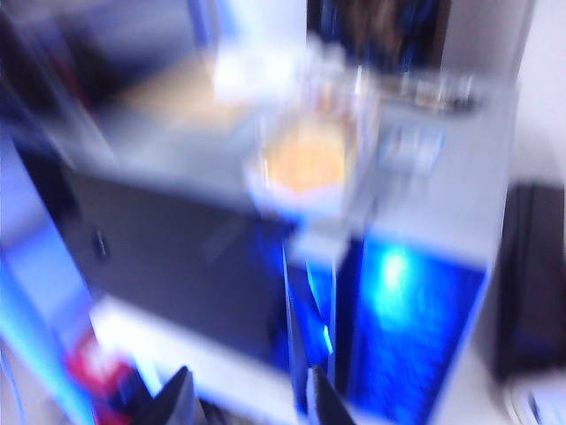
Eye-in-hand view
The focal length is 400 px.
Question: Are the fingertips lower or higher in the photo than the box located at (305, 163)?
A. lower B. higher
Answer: A.

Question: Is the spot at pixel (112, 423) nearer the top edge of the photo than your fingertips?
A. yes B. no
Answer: B.

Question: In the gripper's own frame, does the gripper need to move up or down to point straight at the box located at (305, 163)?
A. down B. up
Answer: A.

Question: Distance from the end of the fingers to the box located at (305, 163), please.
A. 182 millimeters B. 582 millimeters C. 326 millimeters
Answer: A.

